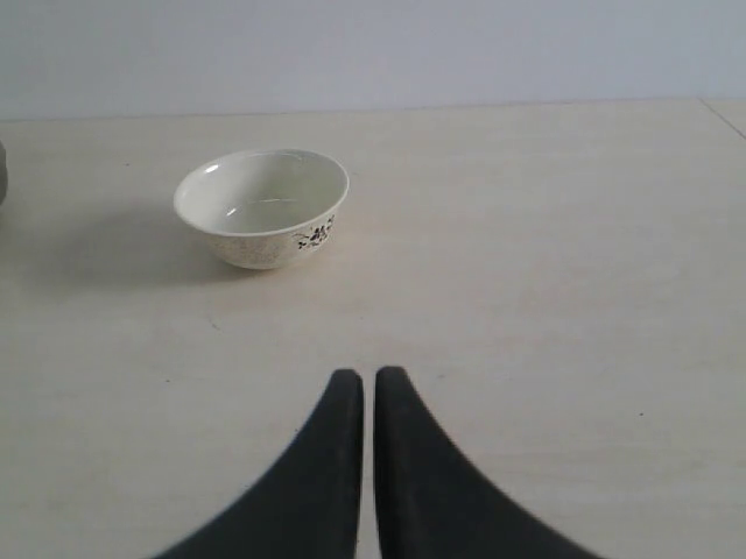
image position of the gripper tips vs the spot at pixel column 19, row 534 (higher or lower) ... higher
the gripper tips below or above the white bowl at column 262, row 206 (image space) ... below
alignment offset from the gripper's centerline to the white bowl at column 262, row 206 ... left: 3.3in / down: 2.2in
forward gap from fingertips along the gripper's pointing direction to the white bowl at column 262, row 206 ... 14.0in
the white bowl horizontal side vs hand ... left
